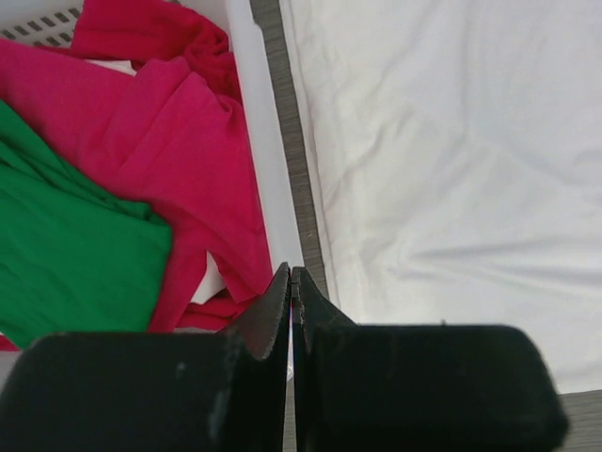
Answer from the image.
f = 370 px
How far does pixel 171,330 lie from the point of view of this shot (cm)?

26.5 cm.

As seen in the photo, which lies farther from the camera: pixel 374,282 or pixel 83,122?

Pixel 374,282.

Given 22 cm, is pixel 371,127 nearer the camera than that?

Nope.

